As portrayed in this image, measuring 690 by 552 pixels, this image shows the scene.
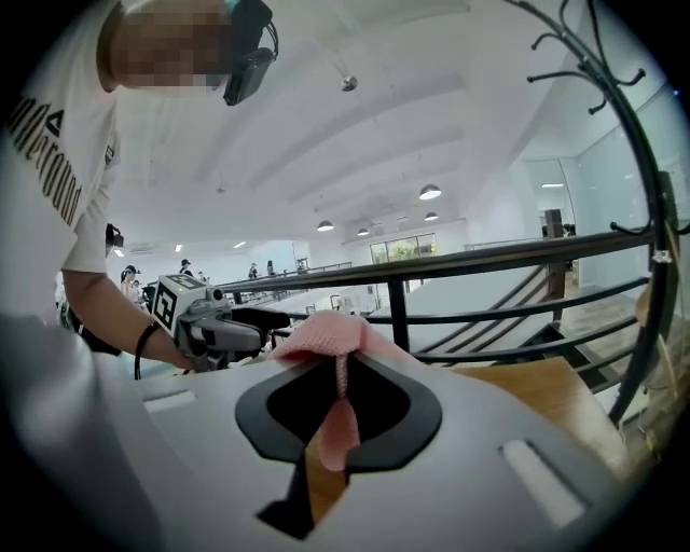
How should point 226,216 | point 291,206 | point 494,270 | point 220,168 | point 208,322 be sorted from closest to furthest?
point 208,322
point 494,270
point 220,168
point 226,216
point 291,206

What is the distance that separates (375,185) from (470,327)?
15.542 ft

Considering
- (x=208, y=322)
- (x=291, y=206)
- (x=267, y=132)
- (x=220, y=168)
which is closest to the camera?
(x=208, y=322)

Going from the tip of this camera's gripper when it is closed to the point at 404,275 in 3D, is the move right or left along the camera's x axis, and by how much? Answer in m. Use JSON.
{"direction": "right", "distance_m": 0.225}

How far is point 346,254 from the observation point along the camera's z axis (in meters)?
7.346

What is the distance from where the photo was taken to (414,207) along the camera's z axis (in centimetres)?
589.7

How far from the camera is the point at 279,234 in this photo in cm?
538.2

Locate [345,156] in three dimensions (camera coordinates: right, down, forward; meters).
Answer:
(-0.012, -2.758, 3.536)

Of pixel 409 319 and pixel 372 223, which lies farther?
pixel 372 223

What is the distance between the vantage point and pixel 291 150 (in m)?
3.027

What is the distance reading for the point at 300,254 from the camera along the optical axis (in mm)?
6416

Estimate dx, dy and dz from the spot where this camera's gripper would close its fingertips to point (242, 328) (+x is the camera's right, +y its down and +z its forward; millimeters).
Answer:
(-106, 11, 47)

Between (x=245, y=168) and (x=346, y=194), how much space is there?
3199mm

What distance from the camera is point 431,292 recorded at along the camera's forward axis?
1.866 metres

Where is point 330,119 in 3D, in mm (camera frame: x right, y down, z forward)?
(-288, -2777, 2372)

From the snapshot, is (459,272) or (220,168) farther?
(220,168)

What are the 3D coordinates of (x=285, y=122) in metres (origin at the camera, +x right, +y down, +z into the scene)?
(-1.096, -2.649, 2.239)

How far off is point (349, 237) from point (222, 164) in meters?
5.301

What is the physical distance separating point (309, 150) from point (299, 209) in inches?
103.11

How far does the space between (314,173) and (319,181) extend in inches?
17.71

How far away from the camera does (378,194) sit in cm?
540.7

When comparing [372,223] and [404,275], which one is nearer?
[404,275]

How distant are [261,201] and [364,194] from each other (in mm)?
3390

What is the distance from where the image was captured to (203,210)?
3.349 m

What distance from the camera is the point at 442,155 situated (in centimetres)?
343.1

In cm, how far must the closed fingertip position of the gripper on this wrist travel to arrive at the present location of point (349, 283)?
59.9

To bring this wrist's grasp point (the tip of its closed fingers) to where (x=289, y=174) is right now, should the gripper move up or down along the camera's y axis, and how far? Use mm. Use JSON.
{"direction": "up", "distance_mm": 2574}
